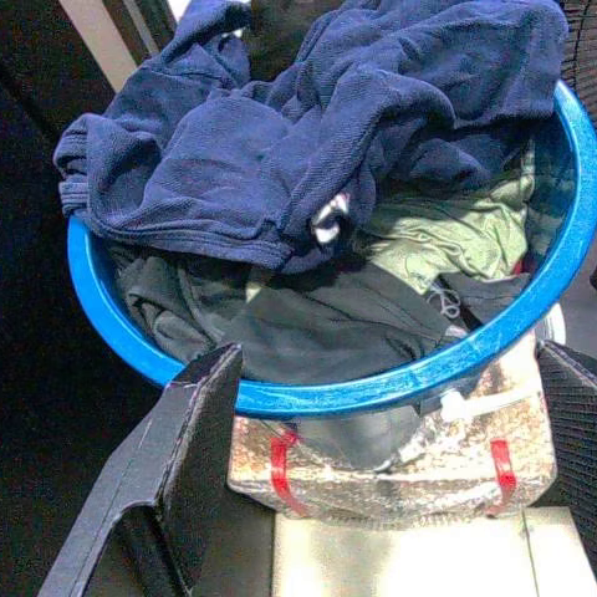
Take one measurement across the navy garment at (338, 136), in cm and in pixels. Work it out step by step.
True size ~ 28.7 cm
Edge pixels: (65, 136), (527, 136)
Size in pixels = 527 - 65 = 462 px
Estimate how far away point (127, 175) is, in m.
0.28
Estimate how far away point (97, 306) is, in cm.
26.8
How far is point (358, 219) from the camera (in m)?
0.25
